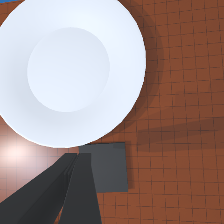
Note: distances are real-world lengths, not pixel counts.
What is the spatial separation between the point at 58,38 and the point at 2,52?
0.07 metres

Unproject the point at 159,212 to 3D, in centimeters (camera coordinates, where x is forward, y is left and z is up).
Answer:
(18.0, -5.4, -11.6)

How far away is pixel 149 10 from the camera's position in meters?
0.20

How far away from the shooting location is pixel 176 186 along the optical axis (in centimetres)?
17.9

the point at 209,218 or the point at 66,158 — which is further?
the point at 209,218

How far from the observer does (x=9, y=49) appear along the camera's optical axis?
0.20 m

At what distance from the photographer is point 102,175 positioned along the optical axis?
0.18 m

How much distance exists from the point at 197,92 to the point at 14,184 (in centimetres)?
25.9

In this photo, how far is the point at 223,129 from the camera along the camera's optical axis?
178mm

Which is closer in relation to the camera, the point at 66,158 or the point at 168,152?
the point at 66,158

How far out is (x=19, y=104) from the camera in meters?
0.19

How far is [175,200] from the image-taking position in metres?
0.18

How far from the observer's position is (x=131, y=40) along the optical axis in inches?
7.00

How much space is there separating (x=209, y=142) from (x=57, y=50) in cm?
21.6

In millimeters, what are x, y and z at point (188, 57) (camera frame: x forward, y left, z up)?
(186, -91, 65)

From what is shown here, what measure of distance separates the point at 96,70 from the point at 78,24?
6.5 cm
